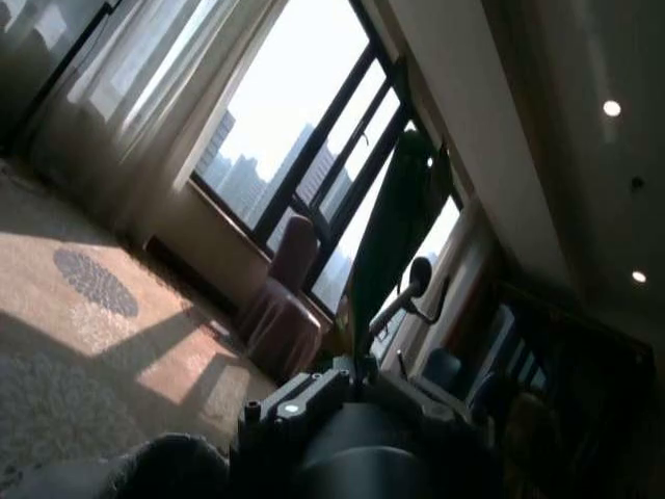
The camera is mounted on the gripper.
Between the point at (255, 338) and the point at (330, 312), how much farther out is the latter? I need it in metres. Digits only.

0.88

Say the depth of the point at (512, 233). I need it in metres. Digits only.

3.82

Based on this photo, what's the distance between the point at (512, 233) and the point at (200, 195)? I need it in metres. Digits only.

3.29

